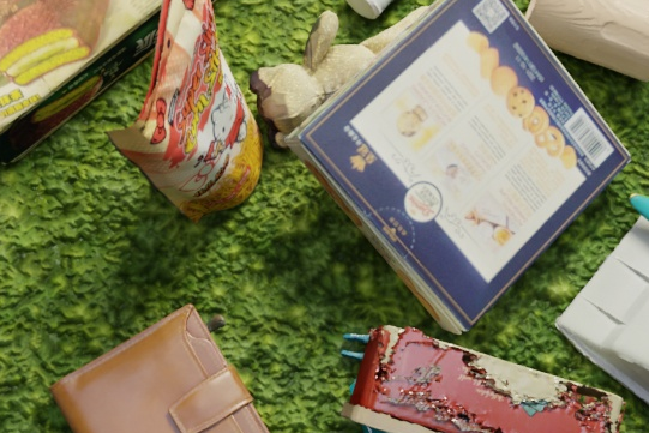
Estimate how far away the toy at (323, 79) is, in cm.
80.2
